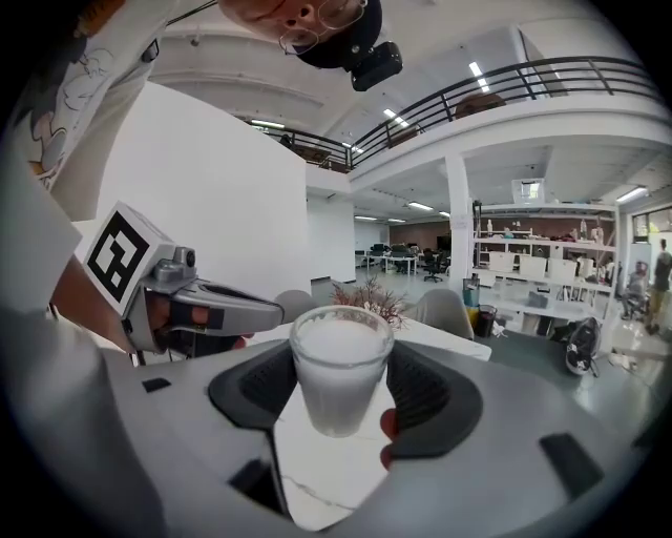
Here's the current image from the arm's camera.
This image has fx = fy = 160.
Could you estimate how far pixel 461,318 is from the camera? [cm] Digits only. 71
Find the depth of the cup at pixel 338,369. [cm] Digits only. 7
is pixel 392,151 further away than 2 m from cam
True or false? true
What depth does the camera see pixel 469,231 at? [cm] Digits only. 177
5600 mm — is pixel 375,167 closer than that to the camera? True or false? true
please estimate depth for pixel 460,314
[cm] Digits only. 73
